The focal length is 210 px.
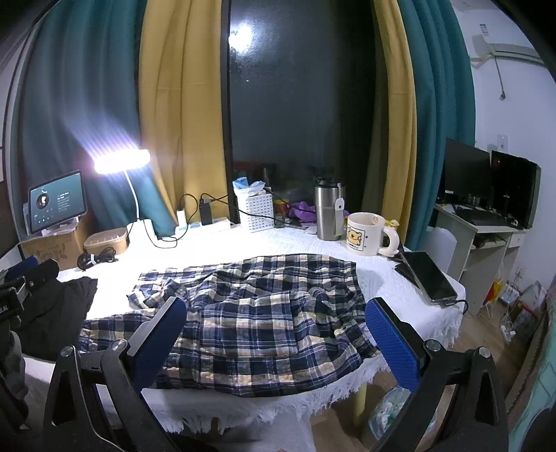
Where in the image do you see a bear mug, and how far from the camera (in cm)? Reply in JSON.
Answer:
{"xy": [368, 233], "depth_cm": 46.6}

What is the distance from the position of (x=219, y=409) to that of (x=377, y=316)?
0.769ft

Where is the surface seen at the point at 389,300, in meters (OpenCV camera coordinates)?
(0.206, 0.112, 0.342)

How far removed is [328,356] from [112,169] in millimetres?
621

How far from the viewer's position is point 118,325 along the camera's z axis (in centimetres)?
22.5

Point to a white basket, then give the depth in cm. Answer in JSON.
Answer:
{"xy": [255, 210], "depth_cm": 65.0}

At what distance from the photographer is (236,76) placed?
0.58 meters

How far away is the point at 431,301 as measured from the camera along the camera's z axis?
0.30m

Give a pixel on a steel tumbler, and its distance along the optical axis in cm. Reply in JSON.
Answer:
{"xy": [326, 212], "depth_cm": 54.7}

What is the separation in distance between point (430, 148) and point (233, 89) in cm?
79.7

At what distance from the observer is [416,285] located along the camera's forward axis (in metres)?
0.36

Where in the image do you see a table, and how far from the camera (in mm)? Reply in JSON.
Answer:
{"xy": [215, 250], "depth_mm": 576}

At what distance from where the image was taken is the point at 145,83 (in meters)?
0.39

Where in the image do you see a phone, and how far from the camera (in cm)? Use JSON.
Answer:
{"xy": [429, 274], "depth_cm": 36.0}

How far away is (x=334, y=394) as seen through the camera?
0.800 ft

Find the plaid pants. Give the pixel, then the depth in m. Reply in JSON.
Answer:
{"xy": [257, 313], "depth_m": 0.291}

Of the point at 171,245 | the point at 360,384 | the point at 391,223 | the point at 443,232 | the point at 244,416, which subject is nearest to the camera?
the point at 244,416

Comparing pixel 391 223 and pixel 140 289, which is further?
pixel 391 223

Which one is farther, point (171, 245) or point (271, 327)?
point (171, 245)

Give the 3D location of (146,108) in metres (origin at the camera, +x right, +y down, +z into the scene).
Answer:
(-0.359, -0.360, 0.431)

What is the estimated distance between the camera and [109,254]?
0.52m

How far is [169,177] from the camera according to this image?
0.62m

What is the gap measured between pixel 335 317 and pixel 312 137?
2.323ft
